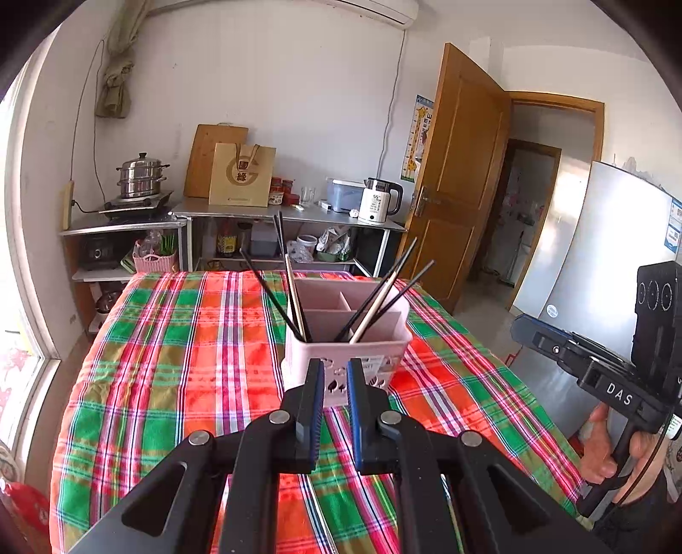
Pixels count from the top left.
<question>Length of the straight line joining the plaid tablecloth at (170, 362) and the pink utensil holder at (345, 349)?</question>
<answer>257mm</answer>
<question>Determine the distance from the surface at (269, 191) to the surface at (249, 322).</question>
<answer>1112mm</answer>
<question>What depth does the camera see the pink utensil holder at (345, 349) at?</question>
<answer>285mm</answer>
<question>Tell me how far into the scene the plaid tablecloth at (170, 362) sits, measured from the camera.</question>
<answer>319mm</answer>
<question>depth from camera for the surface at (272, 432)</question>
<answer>70mm</answer>
